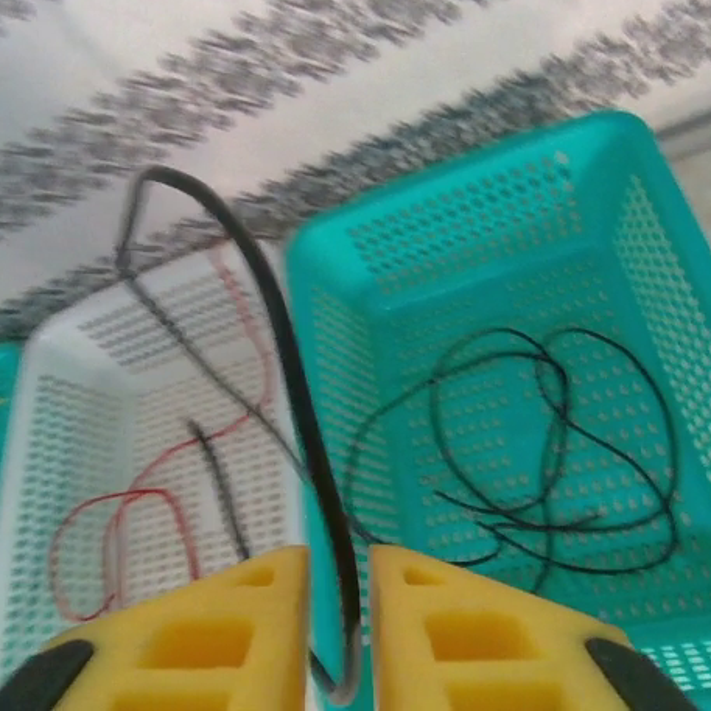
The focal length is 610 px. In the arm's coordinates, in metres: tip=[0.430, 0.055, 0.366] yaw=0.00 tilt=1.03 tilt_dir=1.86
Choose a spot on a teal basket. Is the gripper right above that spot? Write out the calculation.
Teal basket: at (559, 227)
Going straight down, the gripper lands at: (581, 654)
Offset right in the picture ≈ 0.042 m (as if seen from straight overhead; perspective puts the point's pixel left of the landing spot)
Offset up in the picture ≈ 0.294 m
Picture right, in the arm's axes = (cos(yaw), sin(yaw)) = (cos(0.00), sin(0.00)) = (1.000, 0.000)
Picture up, in the arm's axes = (-sin(yaw), cos(yaw)) = (0.000, 1.000)
Move = offset right × picture right + offset up × picture up = 0.042 × (1.000, 0.000) + 0.294 × (0.000, 1.000) = (0.042, 0.294) m
Target = tip + move = (0.430, 0.055) + (0.042, 0.294) = (0.472, 0.349) m
Length of the move = √(0.042² + 0.294²) = 0.297 m
Lined up (within 0.02 m)? 0.297 ≥ 0.02, so no
